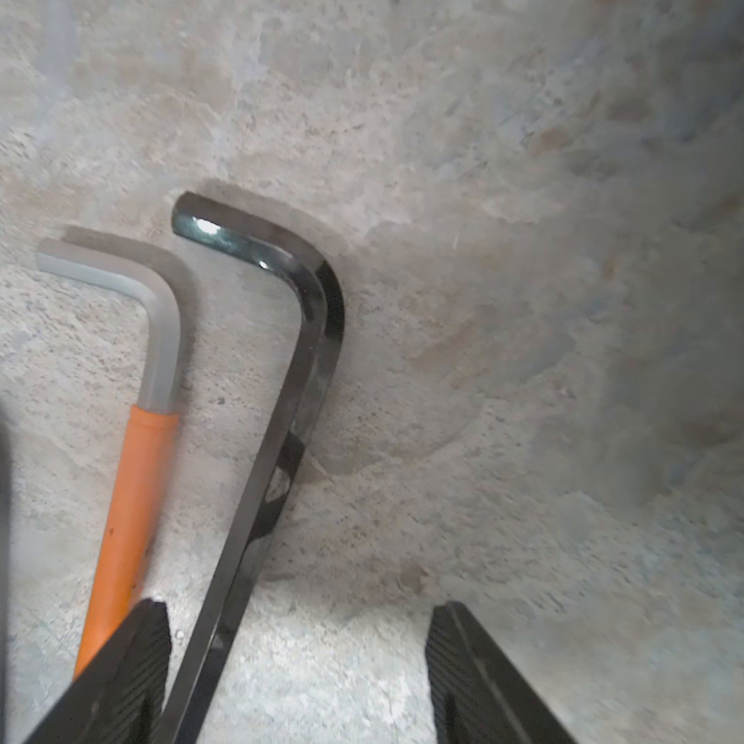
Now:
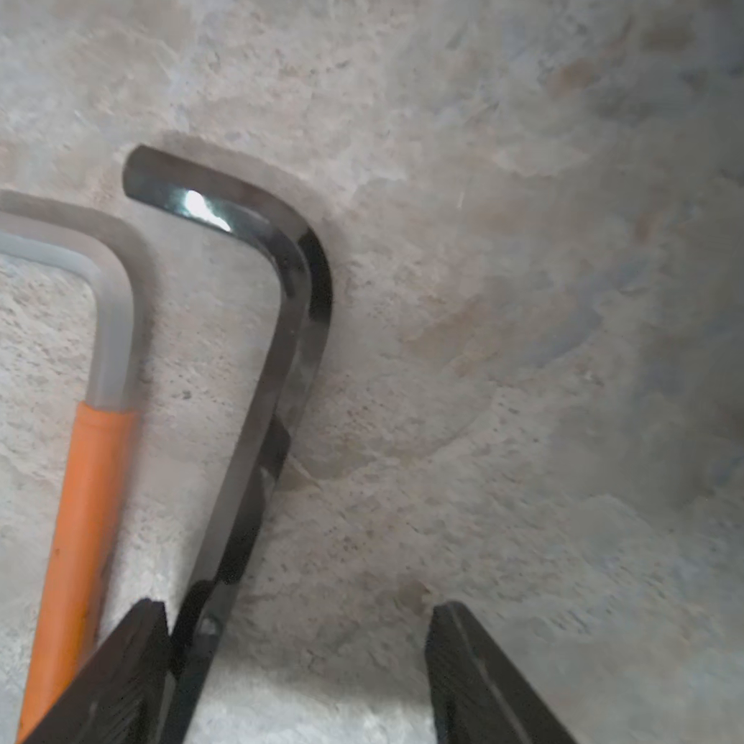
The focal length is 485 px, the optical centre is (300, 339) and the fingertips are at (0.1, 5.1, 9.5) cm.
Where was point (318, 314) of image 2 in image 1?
[332, 334]
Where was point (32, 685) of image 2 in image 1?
[83, 651]
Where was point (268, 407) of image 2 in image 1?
[289, 412]
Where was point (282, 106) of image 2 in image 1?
[306, 160]
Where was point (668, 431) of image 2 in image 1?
[632, 439]
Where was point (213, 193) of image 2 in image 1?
[245, 231]
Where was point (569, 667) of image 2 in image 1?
[547, 642]
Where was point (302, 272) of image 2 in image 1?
[319, 298]
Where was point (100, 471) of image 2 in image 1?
[147, 465]
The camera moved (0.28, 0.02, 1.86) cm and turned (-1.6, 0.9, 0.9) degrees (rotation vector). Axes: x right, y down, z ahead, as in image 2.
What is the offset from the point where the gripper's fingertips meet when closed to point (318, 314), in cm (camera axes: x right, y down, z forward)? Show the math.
Same point in image 1: (332, 334)
Lens distortion: small
Corrected for the turn = (332, 334) rotated by (1.6, -0.9, -0.9) degrees = (324, 320)
Shift in x = 324 - 318 = 6 px, too small to triangulate
Depth by eye ≈ 9.6 cm
Right of the camera = (x - centre x) * depth / focal length = (318 - 300) * 9.6 / 485 = 0.4 cm
Down from the camera = (y - centre y) * depth / focal length = (314 - 339) * 9.6 / 485 = -0.5 cm
Offset = (right, down, depth) - fingertips = (0.4, -0.5, 9.6) - (0.1, 5.1, 9.5) = (0.3, -5.6, 0.1) cm
Between the fingers? no
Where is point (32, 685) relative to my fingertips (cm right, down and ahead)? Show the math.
Same point in image 1: (83, 651)
Lens distortion: small
Corrected for the turn = (83, 651) rotated by (1.6, -0.9, -0.9) degrees = (82, 638)
Shift in x = 82 - 32 = 50 px
Pixels from centre = 82 - 300 = -218 px
Depth = (focal length * move right - pixels from centre * move ahead) / shift = (485 * 0.28 - (-218) * 1.86) / 50 = (135.8 - (-405.48)) / 50 = 541.28 / 50 = 10.8 cm
Right of the camera ≈ -6.0 cm
Down from the camera ≈ 7.2 cm
Offset = (right, down, depth) - fingertips = (-6.0, 7.2, 10.8) - (0.1, 5.1, 9.5) = (-6.1, 2.1, 1.3) cm
Between the fingers? no
